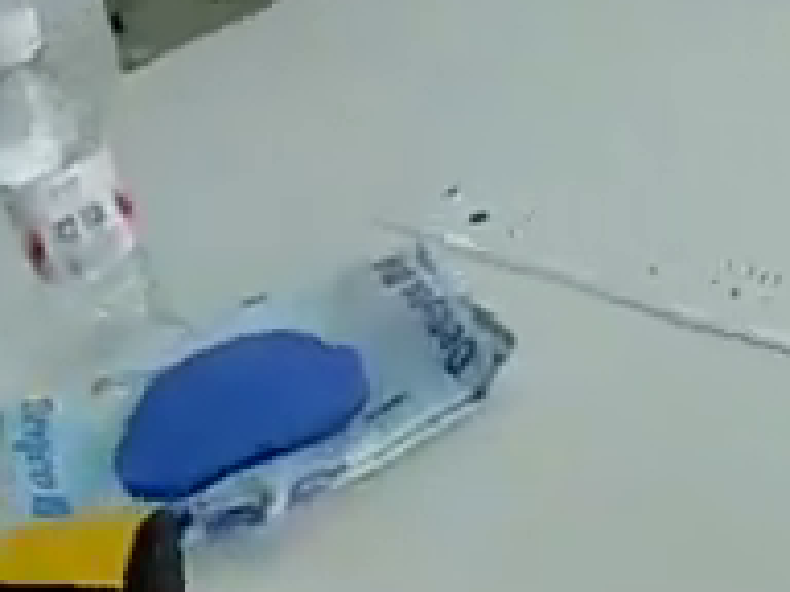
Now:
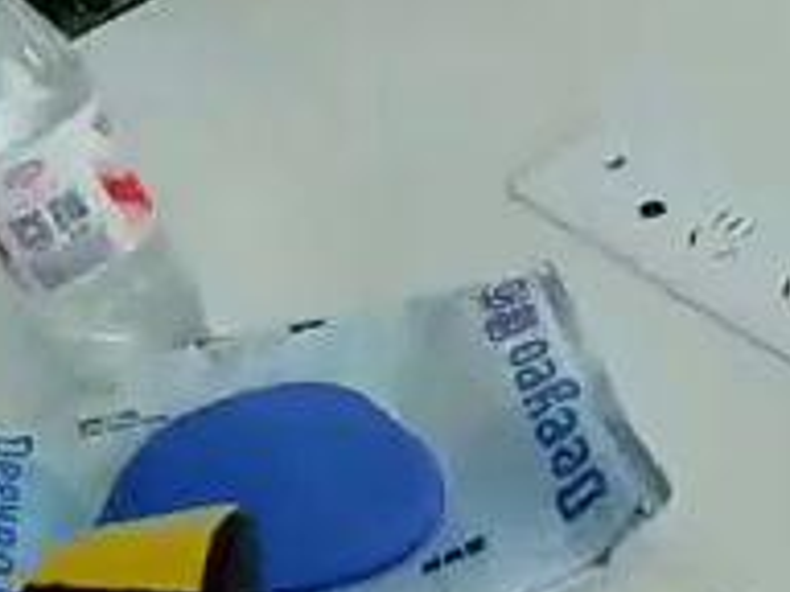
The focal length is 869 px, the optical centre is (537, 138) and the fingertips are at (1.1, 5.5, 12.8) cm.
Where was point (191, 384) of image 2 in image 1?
[174, 346]
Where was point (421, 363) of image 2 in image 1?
[338, 310]
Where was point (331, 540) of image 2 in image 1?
[299, 412]
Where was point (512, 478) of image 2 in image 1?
[415, 357]
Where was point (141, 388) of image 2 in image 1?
[136, 354]
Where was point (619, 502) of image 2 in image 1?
[486, 354]
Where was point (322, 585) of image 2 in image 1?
[296, 445]
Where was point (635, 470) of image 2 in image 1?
[494, 335]
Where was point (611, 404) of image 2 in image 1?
[472, 305]
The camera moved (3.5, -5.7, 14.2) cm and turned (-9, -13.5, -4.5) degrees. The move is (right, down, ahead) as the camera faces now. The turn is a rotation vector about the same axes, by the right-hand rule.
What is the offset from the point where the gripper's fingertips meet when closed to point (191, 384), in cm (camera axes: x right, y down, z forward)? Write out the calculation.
Same point in image 1: (174, 346)
Lens distortion: significant, but it mostly cancels in the depth
Without the rotation = (174, 346) rotated by (9, 13.5, 4.5) degrees = (393, 178)
Parallax in y = 178 − 384 = -206 px
Pixels from centre = 178 − 138 = 40 px
Depth = (focal length × move down − pixels from centre × move ahead) ÷ parallax = (869 × (-5.7) − 40 × 14.2) ÷ (-206) = (-4953.3 − 568) ÷ (-206) = -5521.3 ÷ (-206) = 26.8 cm
Right of the camera ≈ -11.7 cm
Down from the camera ≈ 8.3 cm
From the fingertips = (right, down, depth) − fingertips = (-11.7, 8.3, 26.8) − (1.1, 5.5, 12.8) = (-12.8, 2.8, 14.0) cm
Between the fingers? no
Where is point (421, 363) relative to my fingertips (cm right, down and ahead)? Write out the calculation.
Same point in image 1: (338, 310)
Lens distortion: small
Without the rotation = (338, 310) rotated by (9, 13.5, 4.5) degrees = (541, 161)
Parallax in y = 161 − 363 = -202 px
Pixels from centre = 161 − 138 = 23 px
Depth = (focal length × move down − pixels from centre × move ahead) ÷ parallax = (869 × (-5.7) − 23 × 14.2) ÷ (-202) = (-4953.3 − 326.6) ÷ (-202) = -5279.9 ÷ (-202) = 26.1 cm
Right of the camera ≈ -3.6 cm
Down from the camera ≈ 7.0 cm
From the fingertips = (right, down, depth) − fingertips = (-3.6, 7.0, 26.1) − (1.1, 5.5, 12.8) = (-4.7, 1.5, 13.3) cm
Between the fingers? no
